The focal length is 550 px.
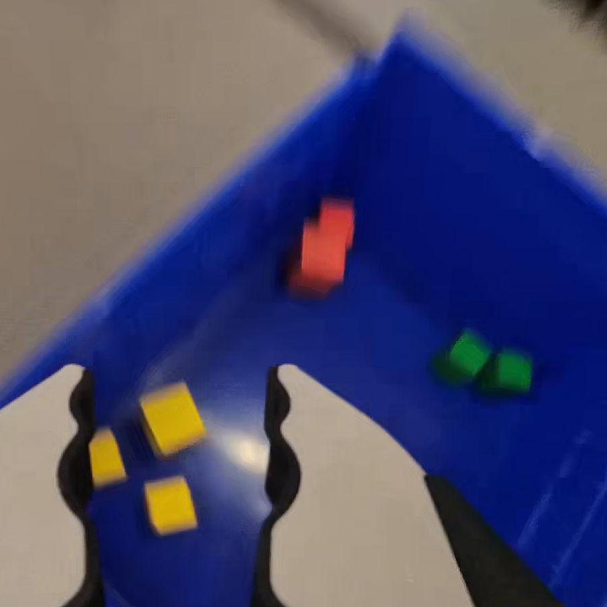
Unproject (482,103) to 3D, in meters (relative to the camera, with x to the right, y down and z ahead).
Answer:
(0.075, -0.087, 0.302)

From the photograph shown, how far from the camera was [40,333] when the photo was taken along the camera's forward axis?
275 millimetres

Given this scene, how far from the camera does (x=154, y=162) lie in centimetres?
34.7

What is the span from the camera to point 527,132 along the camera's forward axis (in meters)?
0.303

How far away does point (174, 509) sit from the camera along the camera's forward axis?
23.9 cm

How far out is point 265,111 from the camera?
0.395 metres

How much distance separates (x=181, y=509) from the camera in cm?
24.0

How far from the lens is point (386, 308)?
36.2 centimetres

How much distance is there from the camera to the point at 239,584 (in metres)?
0.256

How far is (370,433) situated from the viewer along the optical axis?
10.4 centimetres
